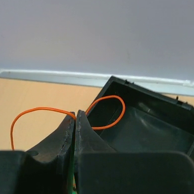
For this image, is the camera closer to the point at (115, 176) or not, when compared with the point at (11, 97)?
yes
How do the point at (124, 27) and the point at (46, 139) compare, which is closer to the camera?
point at (46, 139)
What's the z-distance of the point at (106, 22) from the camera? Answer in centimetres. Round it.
32
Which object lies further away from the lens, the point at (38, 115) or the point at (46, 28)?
point at (38, 115)
